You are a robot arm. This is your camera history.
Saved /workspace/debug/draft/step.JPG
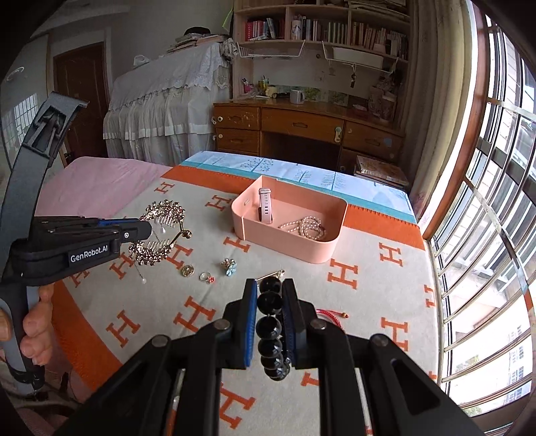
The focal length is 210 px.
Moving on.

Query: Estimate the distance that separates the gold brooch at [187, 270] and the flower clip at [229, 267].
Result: 6.5 cm
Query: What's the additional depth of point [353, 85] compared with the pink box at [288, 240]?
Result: 64.7 cm
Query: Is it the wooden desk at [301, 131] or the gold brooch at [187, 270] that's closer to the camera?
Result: the gold brooch
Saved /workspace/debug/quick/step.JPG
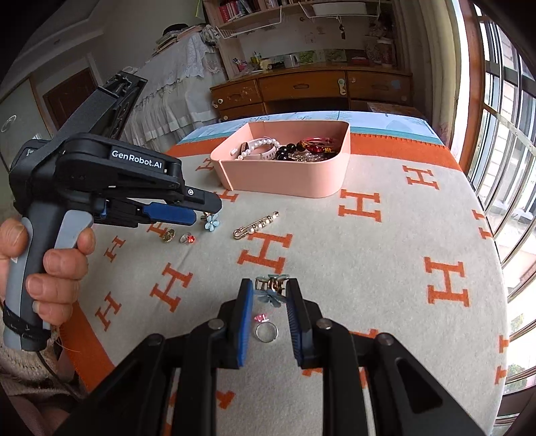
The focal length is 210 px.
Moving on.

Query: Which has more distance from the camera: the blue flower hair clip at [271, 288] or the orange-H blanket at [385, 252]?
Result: the orange-H blanket
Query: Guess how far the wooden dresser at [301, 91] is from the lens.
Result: 90.9 cm
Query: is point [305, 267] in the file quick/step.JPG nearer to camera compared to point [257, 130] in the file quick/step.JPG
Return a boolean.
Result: true
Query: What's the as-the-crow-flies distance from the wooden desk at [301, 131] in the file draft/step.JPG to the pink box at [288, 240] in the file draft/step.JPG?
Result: 98.7 cm
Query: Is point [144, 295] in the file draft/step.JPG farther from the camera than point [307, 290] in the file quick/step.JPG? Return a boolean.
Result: true
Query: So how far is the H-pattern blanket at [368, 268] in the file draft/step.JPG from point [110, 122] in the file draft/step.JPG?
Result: 248.9 cm
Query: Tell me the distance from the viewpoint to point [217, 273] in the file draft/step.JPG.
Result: 28.6 cm
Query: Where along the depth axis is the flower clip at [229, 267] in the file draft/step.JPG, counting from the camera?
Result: 28.2 cm
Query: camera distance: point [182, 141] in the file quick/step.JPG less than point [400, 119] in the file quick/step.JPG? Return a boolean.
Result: false
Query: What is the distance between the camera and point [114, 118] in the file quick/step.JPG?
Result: 10.3 cm
